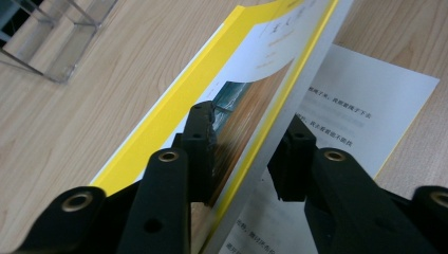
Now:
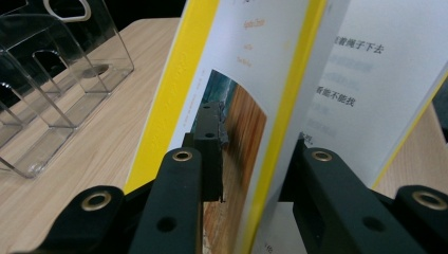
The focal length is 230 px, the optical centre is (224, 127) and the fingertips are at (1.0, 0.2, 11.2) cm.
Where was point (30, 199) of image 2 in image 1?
[63, 105]
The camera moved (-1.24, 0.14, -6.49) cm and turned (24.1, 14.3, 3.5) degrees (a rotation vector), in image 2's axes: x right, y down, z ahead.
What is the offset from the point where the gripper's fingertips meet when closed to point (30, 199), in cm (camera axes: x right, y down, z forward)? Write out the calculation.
Match in image 1: (63, 105)
Lens distortion: small
Without the rotation = (63, 105) rotated by (-24.1, -14.3, -3.5) degrees = (-59, 229)
Parallax in x = -59 - 30 = -89 px
Pixels from centre = -59 - 224 = -283 px
Depth = (focal length * move right - pixels from centre * move ahead) / parallax = (230 * (-1.24) - (-283) * (-6.49)) / (-89) = (-285.2 - 1836.67) / (-89) = -2121.87 / (-89) = 23.8 cm
Right of the camera ~ -20.3 cm
Down from the camera ~ 7.6 cm
Offset = (right, down, depth) - fingertips = (-20.3, 7.6, 23.8) - (1.0, 0.2, 11.2) = (-21.3, 7.4, 12.6) cm
Between the fingers? no
